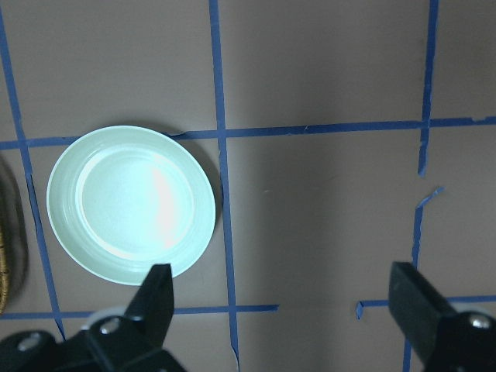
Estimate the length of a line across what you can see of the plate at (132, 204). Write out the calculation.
True size ≈ 19.6 cm
Edges: (50, 223), (210, 185)
Size in the image = √((210 - 50)² + (223 - 185)²) = 164 px
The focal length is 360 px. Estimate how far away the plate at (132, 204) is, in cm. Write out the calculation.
Distance from the camera = focal length × true size / size in the image = 360 × 19.6 / 164 = 43.0 cm
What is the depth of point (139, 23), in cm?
39.6
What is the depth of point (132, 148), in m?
0.423
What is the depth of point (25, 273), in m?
0.471
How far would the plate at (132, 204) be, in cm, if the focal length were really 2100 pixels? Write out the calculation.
Distance from the camera = focal length × true size / size in the image = 2100 × 19.6 / 164 = 251.0 cm
